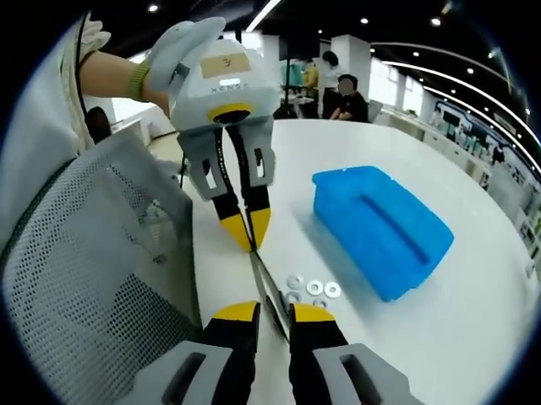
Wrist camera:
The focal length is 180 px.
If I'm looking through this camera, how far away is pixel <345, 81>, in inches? approx. 58.4 inches
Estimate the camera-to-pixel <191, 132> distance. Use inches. approx. 5.0 inches
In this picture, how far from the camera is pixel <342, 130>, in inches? approx. 23.9 inches
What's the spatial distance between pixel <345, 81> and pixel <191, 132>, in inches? approx. 86.7 inches
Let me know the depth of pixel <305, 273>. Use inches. approx. 6.7 inches
